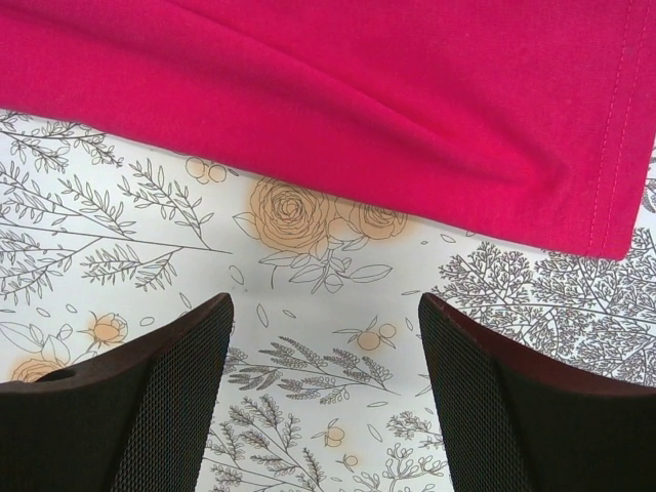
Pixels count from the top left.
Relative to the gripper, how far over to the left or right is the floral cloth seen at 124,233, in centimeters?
Left: 9.8 centimeters.

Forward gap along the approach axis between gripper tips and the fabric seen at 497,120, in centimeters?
7.3 centimeters.

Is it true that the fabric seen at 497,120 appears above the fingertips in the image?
Yes.

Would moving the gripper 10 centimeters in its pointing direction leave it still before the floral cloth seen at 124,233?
No.

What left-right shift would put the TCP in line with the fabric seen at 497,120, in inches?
Right: 2.9 inches.

